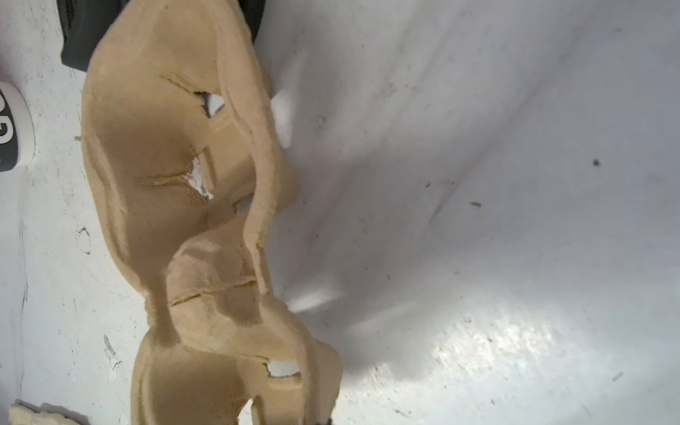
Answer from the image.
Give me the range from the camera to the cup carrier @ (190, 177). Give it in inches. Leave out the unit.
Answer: 6.7
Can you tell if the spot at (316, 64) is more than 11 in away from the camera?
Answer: no
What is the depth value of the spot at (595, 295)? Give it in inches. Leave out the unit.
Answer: 4.7
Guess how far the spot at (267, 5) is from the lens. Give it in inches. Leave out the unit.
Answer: 6.0
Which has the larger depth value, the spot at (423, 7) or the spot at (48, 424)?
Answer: spot at (48, 424)
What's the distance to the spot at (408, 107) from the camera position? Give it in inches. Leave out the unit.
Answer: 5.3
